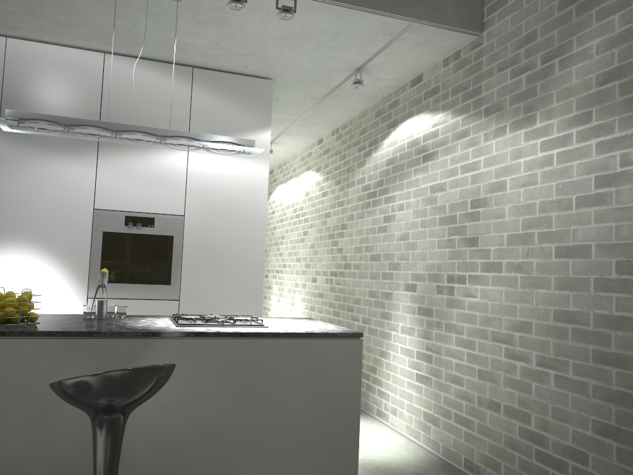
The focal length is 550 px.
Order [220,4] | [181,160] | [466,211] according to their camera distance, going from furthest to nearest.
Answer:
[181,160]
[466,211]
[220,4]

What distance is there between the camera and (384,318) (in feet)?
16.3

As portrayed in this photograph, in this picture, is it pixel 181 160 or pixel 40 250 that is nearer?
pixel 40 250

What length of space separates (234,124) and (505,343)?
9.27ft

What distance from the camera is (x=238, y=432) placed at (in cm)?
273

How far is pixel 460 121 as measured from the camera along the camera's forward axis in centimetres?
399

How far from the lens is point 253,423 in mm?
2754

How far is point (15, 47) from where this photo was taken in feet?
13.8

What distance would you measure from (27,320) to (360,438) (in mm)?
2681

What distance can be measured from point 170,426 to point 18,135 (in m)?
2.77

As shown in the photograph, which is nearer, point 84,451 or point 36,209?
point 84,451

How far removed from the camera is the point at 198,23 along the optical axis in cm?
385

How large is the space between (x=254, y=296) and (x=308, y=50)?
2.06 metres

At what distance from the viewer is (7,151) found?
4139mm

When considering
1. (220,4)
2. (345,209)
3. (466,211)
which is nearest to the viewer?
(220,4)

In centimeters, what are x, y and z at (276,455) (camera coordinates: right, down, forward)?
(-21, 111, 278)

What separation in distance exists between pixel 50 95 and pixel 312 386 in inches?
122

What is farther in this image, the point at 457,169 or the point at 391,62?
the point at 391,62

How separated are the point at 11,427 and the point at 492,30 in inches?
142

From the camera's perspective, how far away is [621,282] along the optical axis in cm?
262

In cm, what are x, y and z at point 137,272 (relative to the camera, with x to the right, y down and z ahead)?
(-144, 28, 440)

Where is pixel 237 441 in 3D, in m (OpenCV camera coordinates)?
(-0.39, 1.01, 2.72)

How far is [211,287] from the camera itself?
15.1ft
